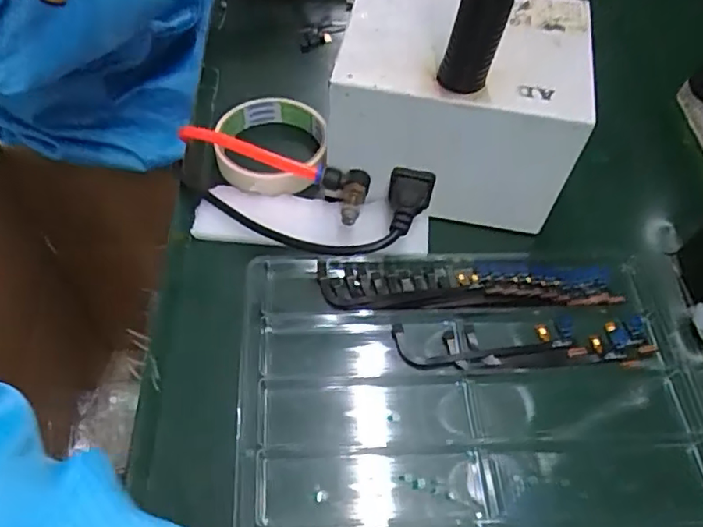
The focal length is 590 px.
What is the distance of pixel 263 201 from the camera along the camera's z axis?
0.419 metres

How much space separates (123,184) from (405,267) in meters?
0.462

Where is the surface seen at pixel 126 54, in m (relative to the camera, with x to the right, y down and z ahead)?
(-0.241, -0.224, 0.629)

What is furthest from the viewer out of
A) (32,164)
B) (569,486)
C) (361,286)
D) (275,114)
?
(32,164)

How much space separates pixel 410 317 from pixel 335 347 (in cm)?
5.0

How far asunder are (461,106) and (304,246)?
0.129m

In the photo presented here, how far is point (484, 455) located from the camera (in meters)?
0.328

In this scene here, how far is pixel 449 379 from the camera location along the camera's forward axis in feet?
1.150

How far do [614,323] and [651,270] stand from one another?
0.051 m

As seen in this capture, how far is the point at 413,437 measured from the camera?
0.332 m

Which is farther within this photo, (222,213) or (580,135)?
(222,213)

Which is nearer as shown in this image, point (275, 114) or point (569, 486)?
point (569, 486)

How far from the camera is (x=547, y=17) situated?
1.234 ft

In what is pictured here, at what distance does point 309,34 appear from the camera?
1.709 feet

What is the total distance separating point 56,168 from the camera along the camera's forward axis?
2.305 feet

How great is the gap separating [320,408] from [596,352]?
0.171m

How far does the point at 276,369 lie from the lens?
352 millimetres

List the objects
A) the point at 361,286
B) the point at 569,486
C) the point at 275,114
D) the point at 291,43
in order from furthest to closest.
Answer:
the point at 291,43
the point at 275,114
the point at 361,286
the point at 569,486

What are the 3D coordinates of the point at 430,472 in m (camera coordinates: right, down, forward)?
(0.043, 0.115, 0.324)

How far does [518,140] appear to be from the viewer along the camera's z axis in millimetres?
348

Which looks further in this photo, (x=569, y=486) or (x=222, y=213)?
(x=222, y=213)

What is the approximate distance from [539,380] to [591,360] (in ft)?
0.120

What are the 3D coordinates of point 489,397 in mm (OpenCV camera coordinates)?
(80, 78, 345)
